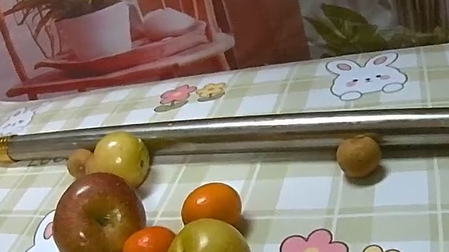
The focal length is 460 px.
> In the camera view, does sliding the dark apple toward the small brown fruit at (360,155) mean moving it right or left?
right
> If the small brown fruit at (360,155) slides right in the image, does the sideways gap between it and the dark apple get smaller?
no
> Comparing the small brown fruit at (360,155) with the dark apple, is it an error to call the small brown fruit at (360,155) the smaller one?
no
